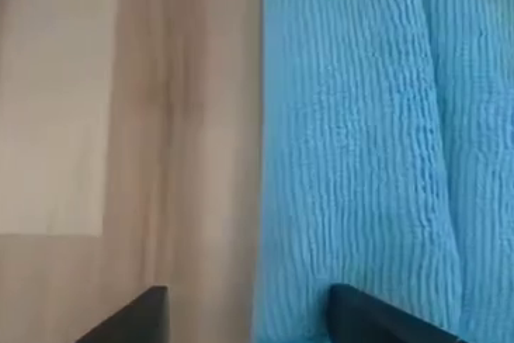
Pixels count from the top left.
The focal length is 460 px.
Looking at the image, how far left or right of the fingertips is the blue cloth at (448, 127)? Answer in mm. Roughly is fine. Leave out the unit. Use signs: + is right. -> 57
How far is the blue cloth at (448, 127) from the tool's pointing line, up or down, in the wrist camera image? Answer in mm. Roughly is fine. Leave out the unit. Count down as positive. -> -37
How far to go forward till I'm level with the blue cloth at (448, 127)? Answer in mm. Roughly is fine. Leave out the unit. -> 31
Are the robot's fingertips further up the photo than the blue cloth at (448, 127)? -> no
